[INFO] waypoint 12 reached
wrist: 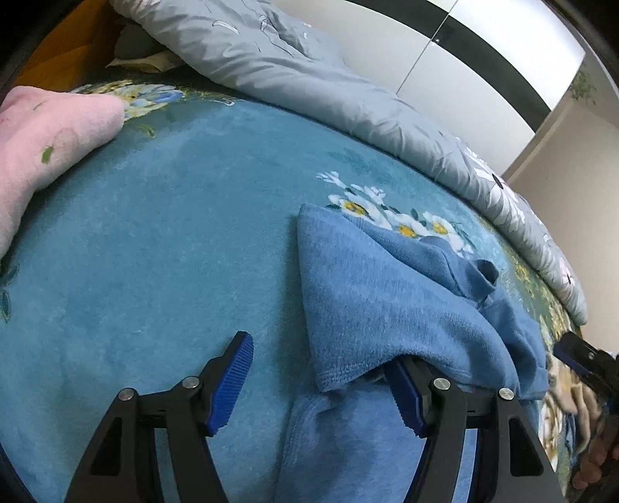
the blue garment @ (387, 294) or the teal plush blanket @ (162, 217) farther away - the teal plush blanket
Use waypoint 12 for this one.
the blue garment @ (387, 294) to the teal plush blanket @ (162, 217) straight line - 15.5 centimetres
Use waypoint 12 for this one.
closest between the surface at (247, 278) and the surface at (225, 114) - the surface at (247, 278)
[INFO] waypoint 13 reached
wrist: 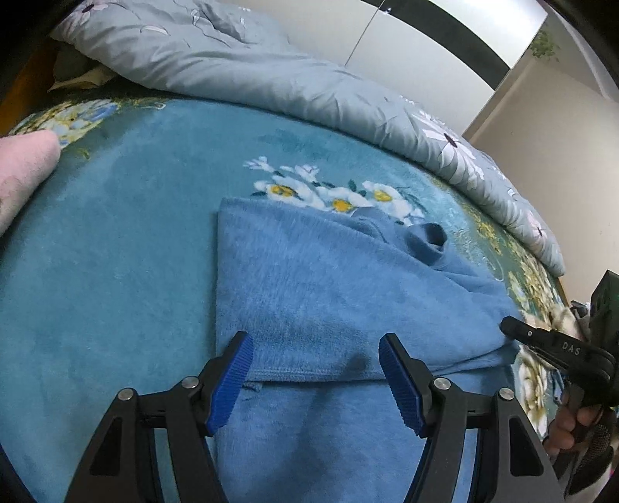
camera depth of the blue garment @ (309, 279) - 14.6 centimetres
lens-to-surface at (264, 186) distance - 22.2 centimetres
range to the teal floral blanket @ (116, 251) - 12.8 centimetres
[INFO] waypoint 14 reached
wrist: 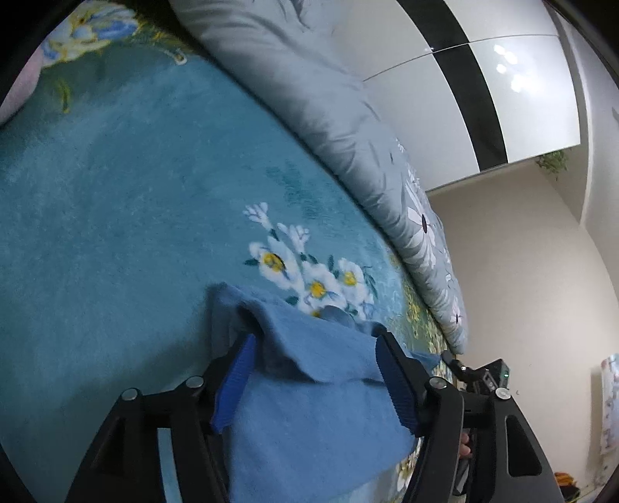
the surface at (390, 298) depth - 42.7 centimetres
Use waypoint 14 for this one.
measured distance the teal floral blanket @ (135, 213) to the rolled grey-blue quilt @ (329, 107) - 31.1 centimetres
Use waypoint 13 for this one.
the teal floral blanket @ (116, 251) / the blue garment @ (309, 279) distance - 14.3 centimetres
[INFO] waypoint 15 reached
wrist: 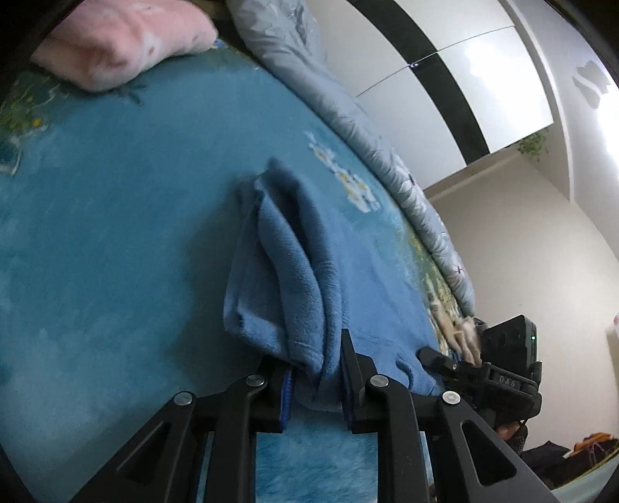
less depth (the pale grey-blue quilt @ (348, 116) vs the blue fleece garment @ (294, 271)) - the blue fleece garment
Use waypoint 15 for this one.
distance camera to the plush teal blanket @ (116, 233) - 9.0 centimetres
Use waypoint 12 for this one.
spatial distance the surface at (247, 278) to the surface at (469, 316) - 13.6 centimetres
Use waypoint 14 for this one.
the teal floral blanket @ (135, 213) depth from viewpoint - 12.0 centimetres
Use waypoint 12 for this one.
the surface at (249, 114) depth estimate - 28.1 centimetres
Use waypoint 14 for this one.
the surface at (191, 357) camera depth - 13.2 centimetres
